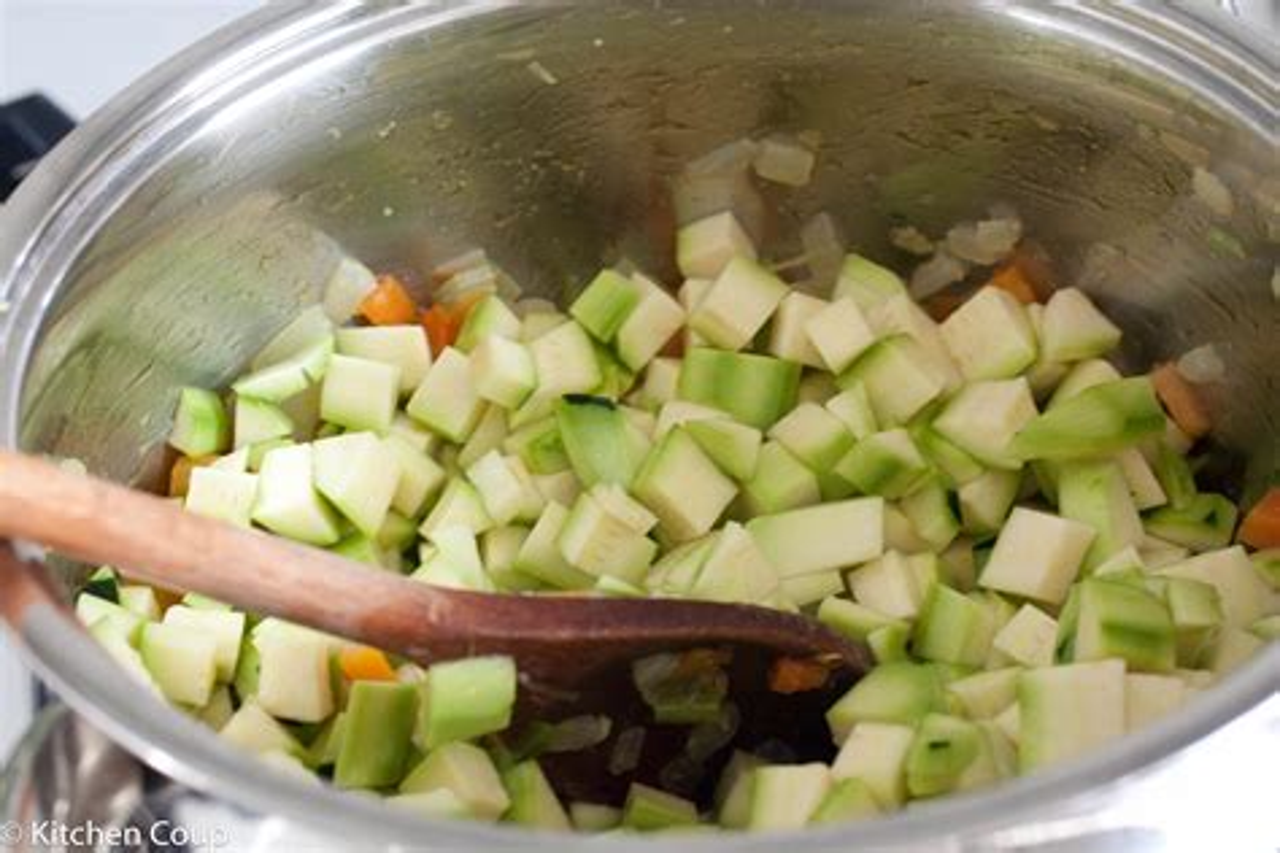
Seen from the camera, the diced carrot at 1181,400 lies at a depth of 51.4 cm.
The picture puts the chopped onion at 984,241 at a depth of 53.1 cm.
Judging by eye, the point at 838,500 is 50.9 cm from the camera.
The camera is separated from the white zucchini piece at 822,535 by 49.5 cm.
Between the white zucchini piece at 822,535 and the diced zucchini at 1095,422, the distance is 5.1 cm.
